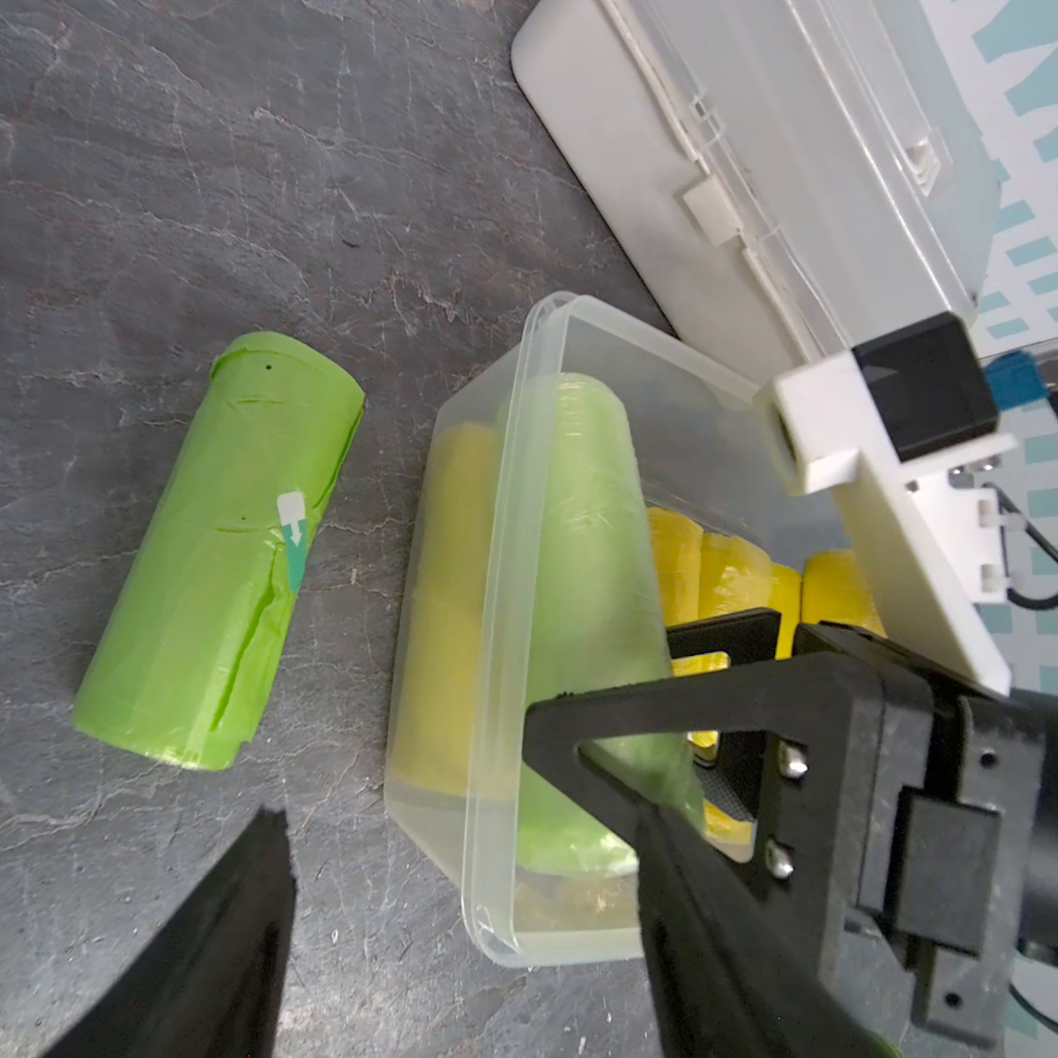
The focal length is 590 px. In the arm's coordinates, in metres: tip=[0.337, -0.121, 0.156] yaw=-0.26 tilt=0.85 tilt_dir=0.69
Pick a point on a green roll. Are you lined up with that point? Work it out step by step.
Green roll: at (175, 689)
Spot straight below the gripper: (237, 731)
Offset right in the image: about -0.029 m
Offset up in the image: about 0.018 m
Image right, in the arm's axes = (cos(yaw), sin(yaw)) = (cos(-0.26), sin(-0.26)) = (0.966, -0.257)
Image up, in the arm's axes = (-sin(yaw), cos(yaw)) = (0.257, 0.966)
Move = offset right * image right + offset up * image up = -0.029 * (0.966, -0.257) + 0.018 * (0.257, 0.966) = (-0.023, 0.025) m
New position = tip + move = (0.337, -0.121) + (-0.023, 0.025) = (0.314, -0.096) m
Length of the move = sqrt((-0.023)^2 + 0.025^2) = 0.034 m
Lined up (within 0.02 m)? 0.034 >= 0.02, so no
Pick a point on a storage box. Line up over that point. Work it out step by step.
Storage box: at (769, 137)
Spot straight below the gripper: (237, 731)
Offset right in the image: about 0.197 m
Offset up in the image: about 0.244 m
Image right, in the arm's axes = (cos(yaw), sin(yaw)) = (cos(-0.26), sin(-0.26)) = (0.966, -0.257)
Image up, in the arm's axes = (-sin(yaw), cos(yaw)) = (0.257, 0.966)
Move = offset right * image right + offset up * image up = 0.197 * (0.966, -0.257) + 0.244 * (0.257, 0.966) = (0.253, 0.185) m
New position = tip + move = (0.337, -0.121) + (0.253, 0.185) = (0.590, 0.064) m
Length of the move = sqrt(0.253^2 + 0.185^2) = 0.313 m
Already lined up (within 0.02 m)? 0.313 >= 0.02, so no
